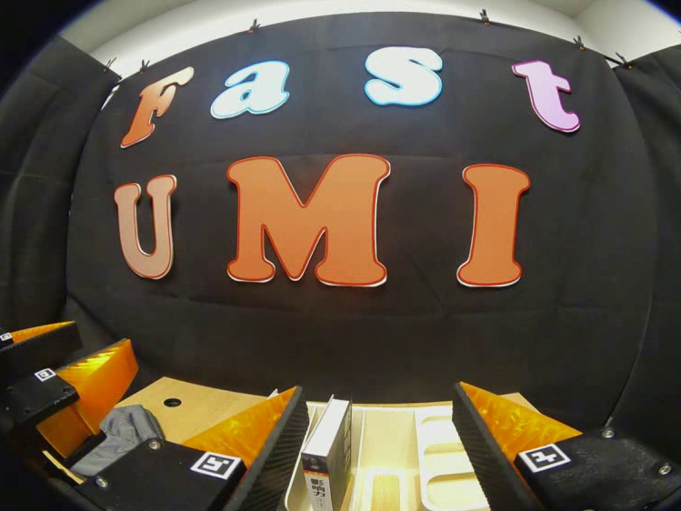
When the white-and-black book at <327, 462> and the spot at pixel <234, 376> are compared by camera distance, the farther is the spot at pixel <234, 376>.
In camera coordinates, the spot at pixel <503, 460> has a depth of 60 millimetres.
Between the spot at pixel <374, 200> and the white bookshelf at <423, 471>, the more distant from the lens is the spot at pixel <374, 200>.
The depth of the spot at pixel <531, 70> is 535 millimetres.
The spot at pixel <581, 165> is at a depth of 550 millimetres.
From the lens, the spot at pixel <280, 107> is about 645 millimetres away.
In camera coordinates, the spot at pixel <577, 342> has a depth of 599 millimetres.
